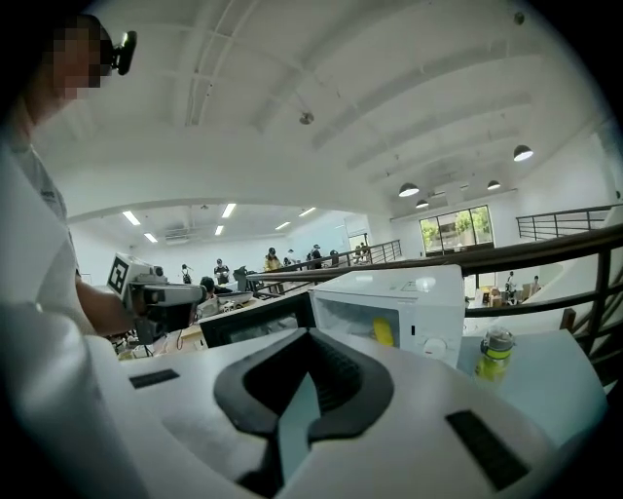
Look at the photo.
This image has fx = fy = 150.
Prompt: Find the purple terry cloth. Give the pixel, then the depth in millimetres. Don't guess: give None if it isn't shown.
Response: None

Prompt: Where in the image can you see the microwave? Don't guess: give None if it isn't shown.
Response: (414, 297)

